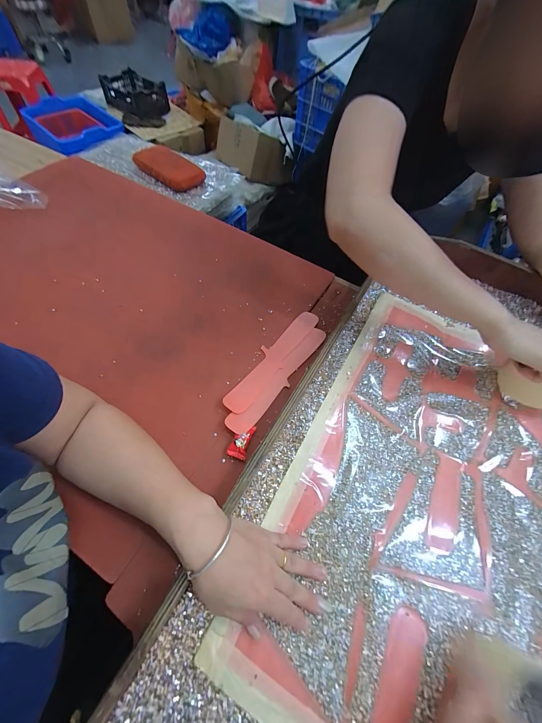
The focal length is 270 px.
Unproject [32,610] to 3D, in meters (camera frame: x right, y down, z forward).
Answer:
(-0.182, 0.190, 0.204)

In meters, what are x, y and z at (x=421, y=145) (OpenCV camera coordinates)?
(0.297, -0.427, 0.527)

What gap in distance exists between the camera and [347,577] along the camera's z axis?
0.985 ft

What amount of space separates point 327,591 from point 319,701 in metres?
0.08

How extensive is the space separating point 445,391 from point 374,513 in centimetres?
22.5

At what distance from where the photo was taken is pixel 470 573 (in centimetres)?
30.5

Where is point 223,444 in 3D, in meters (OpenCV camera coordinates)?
(-0.068, 0.117, 0.377)

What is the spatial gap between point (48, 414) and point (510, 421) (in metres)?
0.61

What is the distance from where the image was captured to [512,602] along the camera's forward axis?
29.9 centimetres

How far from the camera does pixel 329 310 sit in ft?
1.68

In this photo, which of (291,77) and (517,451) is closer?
(517,451)

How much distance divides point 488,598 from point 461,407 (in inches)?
9.04

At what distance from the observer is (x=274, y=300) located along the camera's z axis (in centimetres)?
51.5

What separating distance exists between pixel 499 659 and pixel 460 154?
2.460ft

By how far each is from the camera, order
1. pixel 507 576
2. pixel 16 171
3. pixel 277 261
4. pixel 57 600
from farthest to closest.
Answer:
pixel 16 171, pixel 277 261, pixel 507 576, pixel 57 600

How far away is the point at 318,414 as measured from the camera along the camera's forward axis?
384 millimetres

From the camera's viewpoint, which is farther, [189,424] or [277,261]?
[277,261]

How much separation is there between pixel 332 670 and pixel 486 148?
84.3 centimetres

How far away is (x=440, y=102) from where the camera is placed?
1.463ft

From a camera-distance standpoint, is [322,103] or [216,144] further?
[216,144]

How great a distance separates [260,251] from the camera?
23.20 inches

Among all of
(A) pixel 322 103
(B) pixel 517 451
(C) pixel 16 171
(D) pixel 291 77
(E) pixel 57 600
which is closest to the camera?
(E) pixel 57 600

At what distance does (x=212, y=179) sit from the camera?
100.8cm
